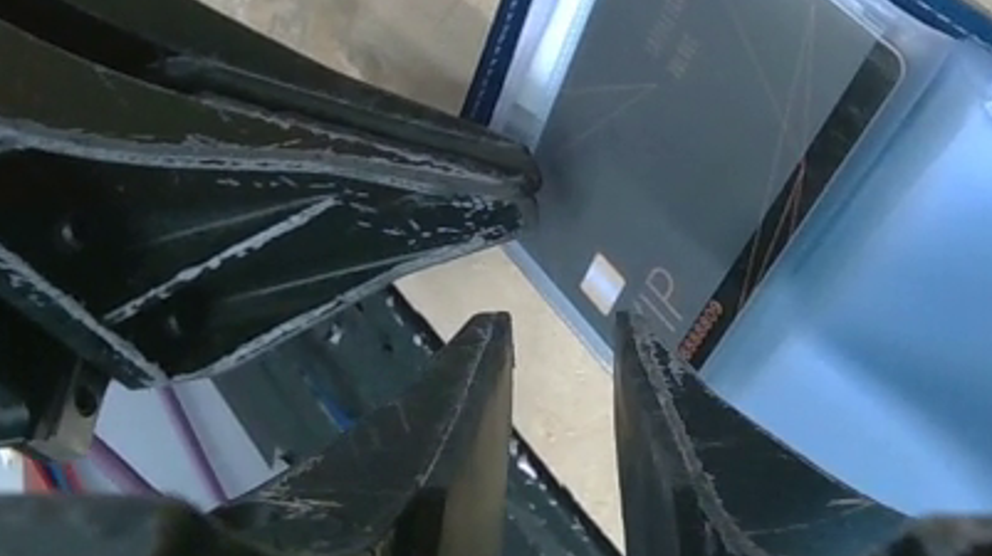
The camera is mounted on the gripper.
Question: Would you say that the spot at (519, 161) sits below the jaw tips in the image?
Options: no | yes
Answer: no

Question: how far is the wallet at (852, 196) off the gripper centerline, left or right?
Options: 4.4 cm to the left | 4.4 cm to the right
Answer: 4.4 cm to the right

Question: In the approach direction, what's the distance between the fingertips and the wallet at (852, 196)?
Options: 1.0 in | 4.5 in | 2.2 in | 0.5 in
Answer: 0.5 in

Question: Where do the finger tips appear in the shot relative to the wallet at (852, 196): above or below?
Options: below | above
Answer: below

